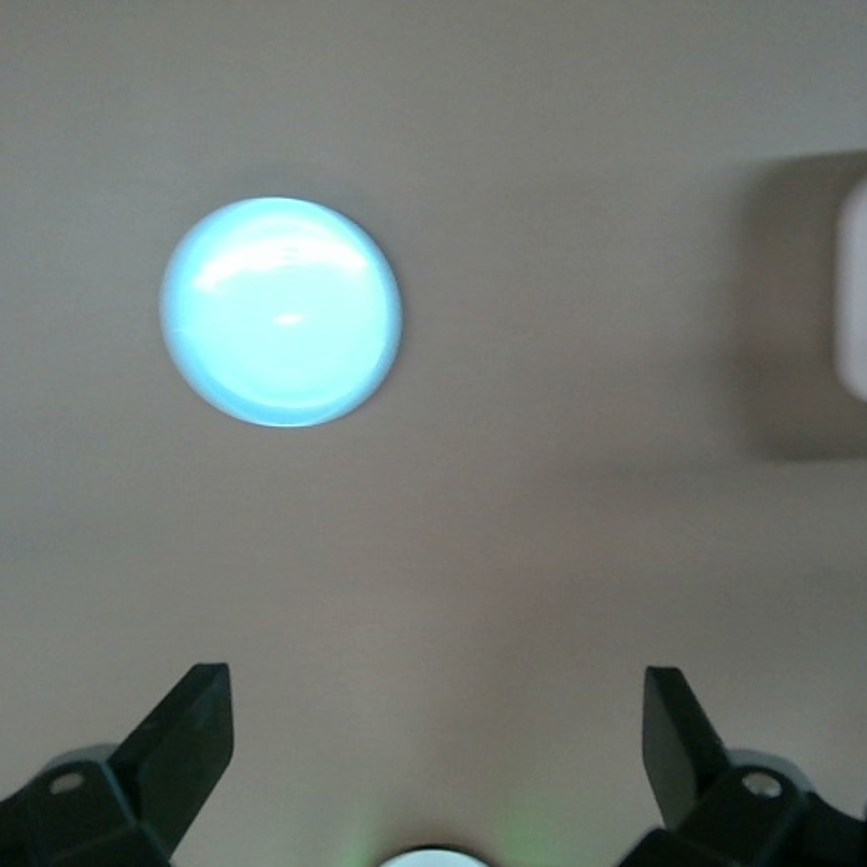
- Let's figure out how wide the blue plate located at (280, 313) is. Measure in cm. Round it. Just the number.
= 20
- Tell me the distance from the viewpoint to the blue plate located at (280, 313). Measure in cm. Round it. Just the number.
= 58
